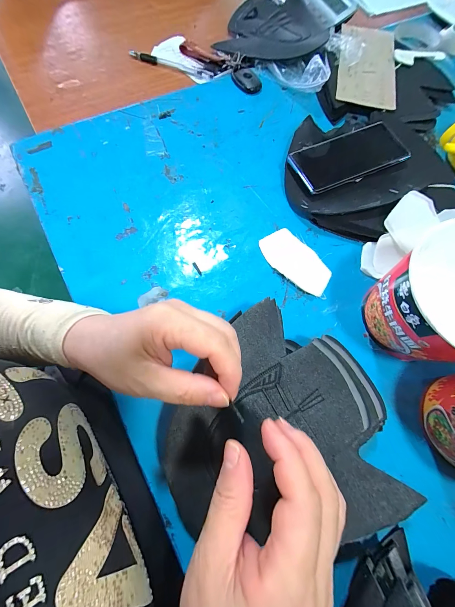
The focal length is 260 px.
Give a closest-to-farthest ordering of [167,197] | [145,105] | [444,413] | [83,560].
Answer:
[83,560], [444,413], [167,197], [145,105]

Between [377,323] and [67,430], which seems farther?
[377,323]

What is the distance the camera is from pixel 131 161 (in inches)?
14.53

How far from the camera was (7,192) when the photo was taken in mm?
1168

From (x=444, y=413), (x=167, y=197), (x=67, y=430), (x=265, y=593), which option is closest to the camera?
(x=265, y=593)

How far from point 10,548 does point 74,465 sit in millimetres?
43

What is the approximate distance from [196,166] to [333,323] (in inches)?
11.45

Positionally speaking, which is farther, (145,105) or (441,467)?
(145,105)

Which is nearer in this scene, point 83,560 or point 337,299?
point 83,560

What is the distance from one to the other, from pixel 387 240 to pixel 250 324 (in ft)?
0.718

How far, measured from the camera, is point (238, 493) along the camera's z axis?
0.462 ft

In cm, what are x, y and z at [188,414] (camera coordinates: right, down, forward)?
(-3.4, 9.9, 22.7)

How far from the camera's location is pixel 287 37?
1.381 ft

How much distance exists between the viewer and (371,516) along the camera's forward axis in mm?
208

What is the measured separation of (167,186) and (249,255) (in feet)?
0.510

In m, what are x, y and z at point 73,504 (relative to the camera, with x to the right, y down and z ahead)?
(-0.091, 0.119, 0.151)

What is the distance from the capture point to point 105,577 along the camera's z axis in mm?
141

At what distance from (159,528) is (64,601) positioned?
0.521ft

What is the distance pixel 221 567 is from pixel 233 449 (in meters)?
0.052

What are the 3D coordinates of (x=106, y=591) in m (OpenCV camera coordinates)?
(-0.065, 0.154, 0.137)

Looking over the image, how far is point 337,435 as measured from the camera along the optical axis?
228 mm

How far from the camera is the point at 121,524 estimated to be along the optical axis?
169 millimetres

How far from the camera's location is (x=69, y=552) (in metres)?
0.137
